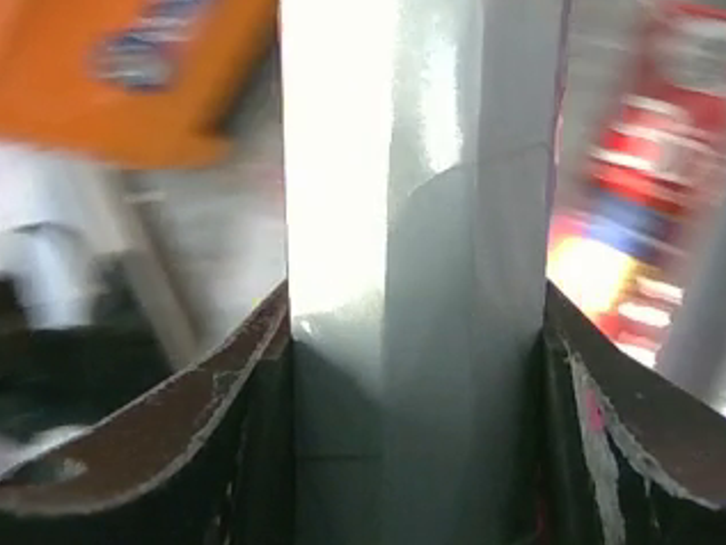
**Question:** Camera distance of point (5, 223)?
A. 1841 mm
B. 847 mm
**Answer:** B.

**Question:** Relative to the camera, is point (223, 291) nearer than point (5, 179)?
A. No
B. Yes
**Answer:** B.

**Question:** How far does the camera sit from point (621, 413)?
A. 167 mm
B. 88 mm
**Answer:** B.

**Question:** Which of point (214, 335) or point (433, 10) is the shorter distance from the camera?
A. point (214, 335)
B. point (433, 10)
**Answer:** B.

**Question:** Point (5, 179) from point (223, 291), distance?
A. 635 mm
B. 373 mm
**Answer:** B.

